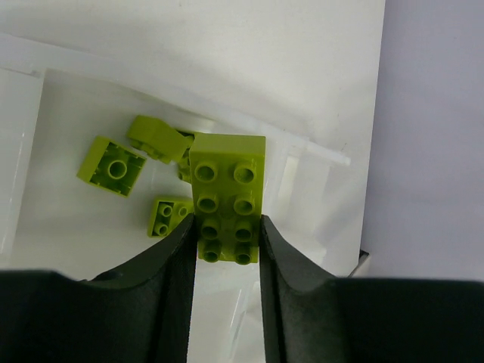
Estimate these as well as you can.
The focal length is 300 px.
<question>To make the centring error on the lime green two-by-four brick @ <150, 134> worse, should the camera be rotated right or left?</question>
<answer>right</answer>
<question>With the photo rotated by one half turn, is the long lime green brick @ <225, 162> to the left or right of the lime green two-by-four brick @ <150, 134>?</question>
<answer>left</answer>
